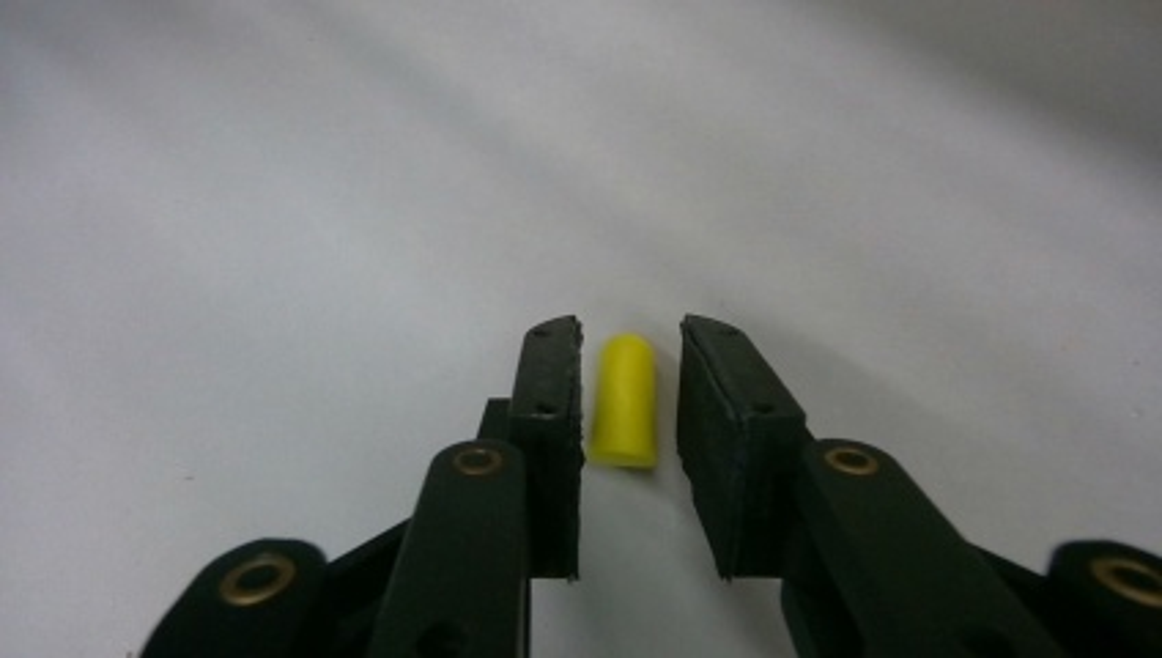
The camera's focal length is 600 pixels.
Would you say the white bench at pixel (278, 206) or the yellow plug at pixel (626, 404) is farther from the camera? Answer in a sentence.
As for the white bench at pixel (278, 206) and the yellow plug at pixel (626, 404), the farther away is the white bench.

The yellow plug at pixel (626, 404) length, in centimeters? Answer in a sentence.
Measured along its longest side, the yellow plug at pixel (626, 404) is about 2.4 centimeters.

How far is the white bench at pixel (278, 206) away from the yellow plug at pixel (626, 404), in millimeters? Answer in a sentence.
The estimated distance from the yellow plug at pixel (626, 404) to the white bench at pixel (278, 206) is 99 millimeters.

